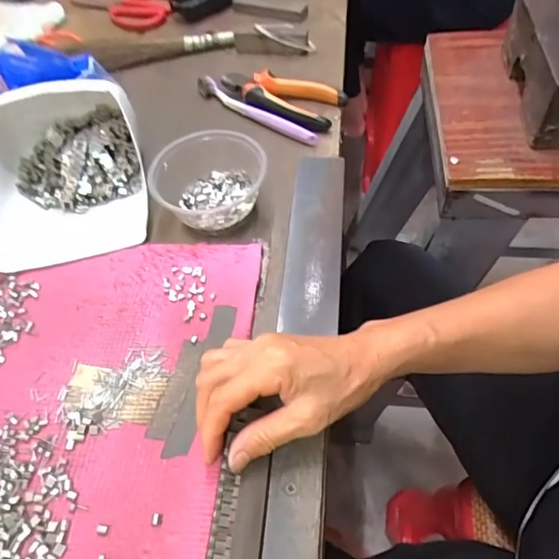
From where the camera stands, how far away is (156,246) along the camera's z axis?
429mm

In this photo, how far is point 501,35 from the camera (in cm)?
64.8

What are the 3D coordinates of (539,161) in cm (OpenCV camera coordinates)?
(28.3, -12.8, 50.6)

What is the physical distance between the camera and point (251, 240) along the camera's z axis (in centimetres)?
43.9

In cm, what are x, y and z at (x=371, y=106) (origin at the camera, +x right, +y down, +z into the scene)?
(28.8, -54.2, 146.9)

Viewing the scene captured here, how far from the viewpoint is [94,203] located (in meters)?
0.474

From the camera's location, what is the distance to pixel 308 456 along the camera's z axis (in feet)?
1.060

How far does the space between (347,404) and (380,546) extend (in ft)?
2.436

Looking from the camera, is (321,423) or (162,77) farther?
(162,77)

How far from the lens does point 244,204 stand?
43.4 cm

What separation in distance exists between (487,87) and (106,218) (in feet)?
1.625

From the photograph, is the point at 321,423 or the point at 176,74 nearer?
the point at 321,423

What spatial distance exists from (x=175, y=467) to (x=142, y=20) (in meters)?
0.655

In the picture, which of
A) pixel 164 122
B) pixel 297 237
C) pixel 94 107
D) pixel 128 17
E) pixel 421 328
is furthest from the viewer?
pixel 128 17

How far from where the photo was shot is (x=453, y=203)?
534 millimetres

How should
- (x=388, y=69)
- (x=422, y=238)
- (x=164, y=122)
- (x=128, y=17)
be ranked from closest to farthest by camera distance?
(x=164, y=122) → (x=422, y=238) → (x=128, y=17) → (x=388, y=69)

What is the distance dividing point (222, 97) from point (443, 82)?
289 millimetres

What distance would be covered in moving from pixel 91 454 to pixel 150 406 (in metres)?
0.050

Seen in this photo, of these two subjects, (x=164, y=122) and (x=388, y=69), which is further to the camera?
(x=388, y=69)

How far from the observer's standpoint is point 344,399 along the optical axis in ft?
0.973

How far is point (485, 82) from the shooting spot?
0.607 meters

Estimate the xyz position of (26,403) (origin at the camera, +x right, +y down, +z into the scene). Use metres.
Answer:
(-0.191, 0.094, 0.355)

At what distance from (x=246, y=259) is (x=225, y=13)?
0.471 meters
